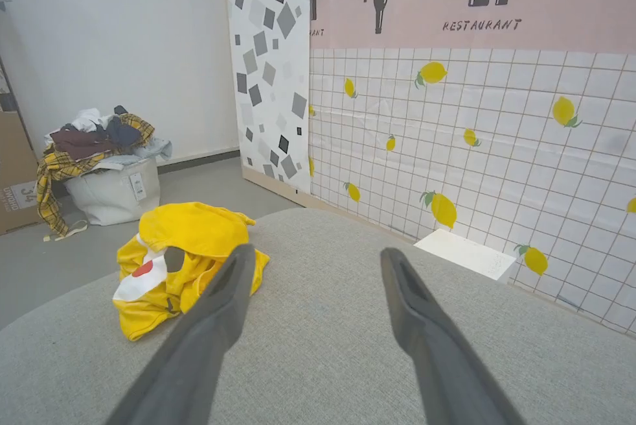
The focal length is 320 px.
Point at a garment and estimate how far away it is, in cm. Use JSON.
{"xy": [171, 257], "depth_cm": 31.4}
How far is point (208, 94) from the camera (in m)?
1.872
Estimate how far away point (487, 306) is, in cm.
34.4
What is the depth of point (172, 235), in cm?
33.0
